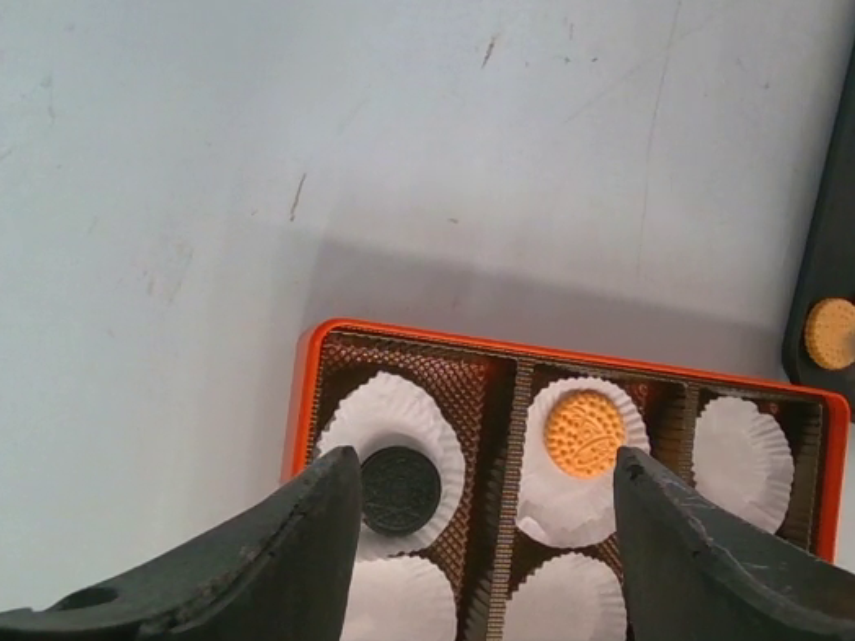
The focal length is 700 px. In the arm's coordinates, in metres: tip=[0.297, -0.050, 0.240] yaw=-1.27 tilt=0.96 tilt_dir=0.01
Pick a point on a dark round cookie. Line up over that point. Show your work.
Dark round cookie: at (400, 480)
Spot straight below the gripper: (330, 423)
Gap right in the image ≈ 0.036 m
Gap up in the image ≈ -0.031 m
Image right, in the arm's axes = (cos(yaw), sin(yaw)) = (cos(-1.27), sin(-1.27)) = (0.296, -0.955)
Image up, in the arm's axes = (-sin(yaw), cos(yaw)) = (0.955, 0.296)
Move = gap right × image right + gap up × image up = 0.036 × (0.296, -0.955) + (-0.031) × (0.955, 0.296) = (-0.019, -0.044) m
Target = tip + move = (0.297, -0.050) + (-0.019, -0.044) = (0.278, -0.094) m
Distance to move = √((-0.019)² + (-0.044)²) = 0.048 m
Already lined up (within 0.02 m)? 0.048 ≥ 0.02, so no
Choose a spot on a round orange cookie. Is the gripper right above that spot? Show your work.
Round orange cookie: at (583, 436)
Spot straight below the gripper: (330, 423)
Gap right in the image ≈ 0.142 m
Gap up in the image ≈ -0.012 m
Image right, in the arm's axes = (cos(yaw), sin(yaw)) = (cos(-1.27), sin(-1.27)) = (0.296, -0.955)
Image up, in the arm's axes = (-sin(yaw), cos(yaw)) = (0.955, 0.296)
Move = gap right × image right + gap up × image up = 0.142 × (0.296, -0.955) + (-0.012) × (0.955, 0.296) = (0.031, -0.139) m
Target = tip + move = (0.297, -0.050) + (0.031, -0.139) = (0.328, -0.189) m
Distance to move = √(0.031² + (-0.139)²) = 0.142 m
Lined up (within 0.02 m)? 0.142 ≥ 0.02, so no
